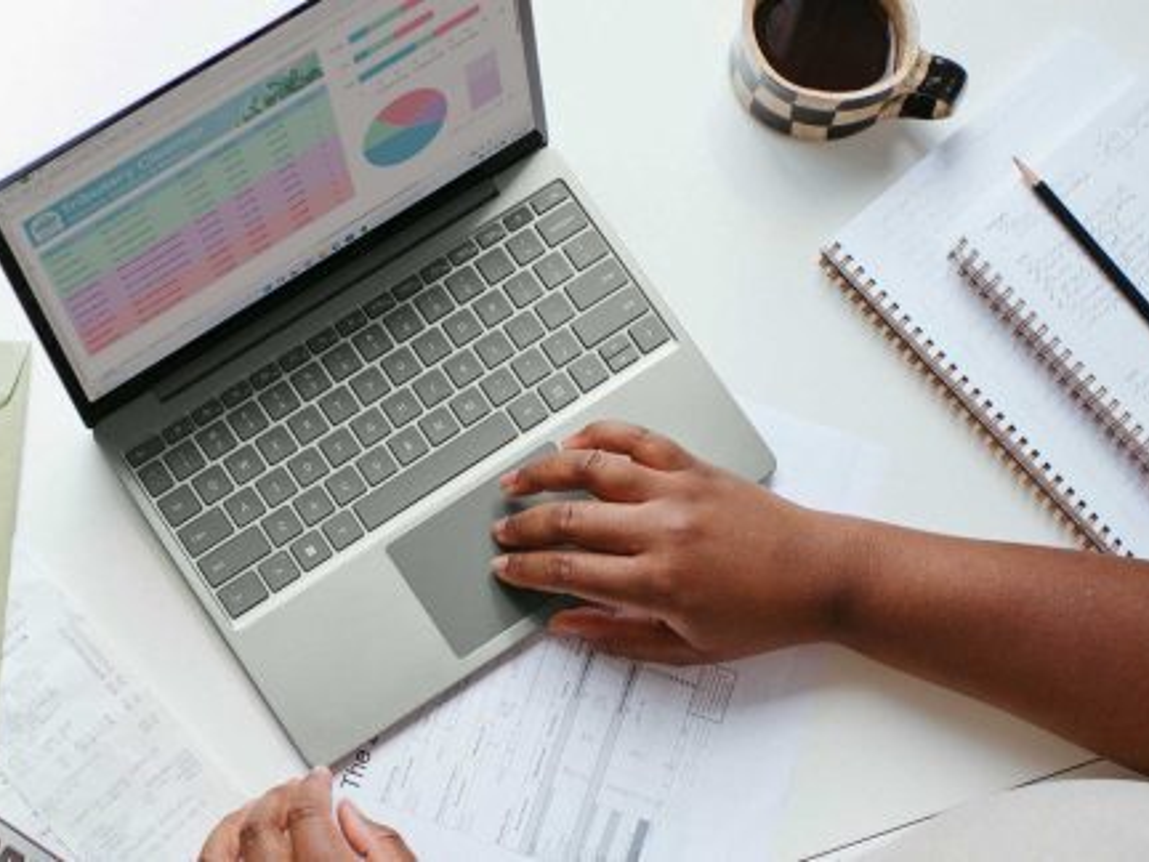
Question: For this image, determine the depth of the keyboard key located at (434, 472). Measure in feet. No need to be exact. Say it as you would aloud.
Answer: Four feet

Question: depth of point (674, 719)
Measure in feet. No need to be exact. Say it as you would aloud.
Answer: Four feet

Question: Range to the laptop keyboard? Measure in feet. No need to be exact. Say it as you would aloud.
Answer: Four feet

Question: How far is the pencil from me, looking through this camera? Measure in feet. No need to be exact. Say it as you would aloud.
Answer: Four feet

